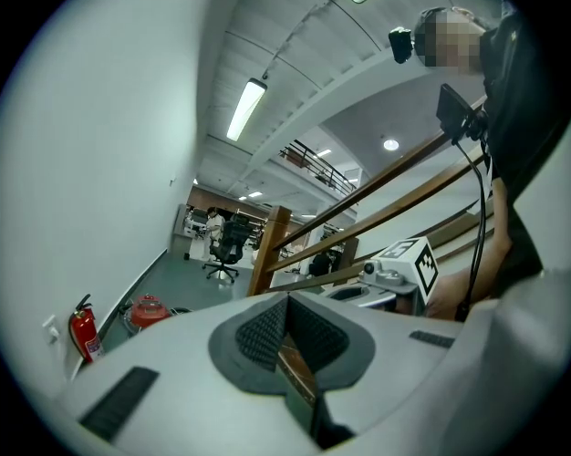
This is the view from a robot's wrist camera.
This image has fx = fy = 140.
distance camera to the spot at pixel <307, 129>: 1.5 m
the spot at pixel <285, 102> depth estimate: 1.4 m
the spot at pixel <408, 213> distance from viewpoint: 1.5 m
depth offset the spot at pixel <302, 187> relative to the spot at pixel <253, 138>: 1.3 m
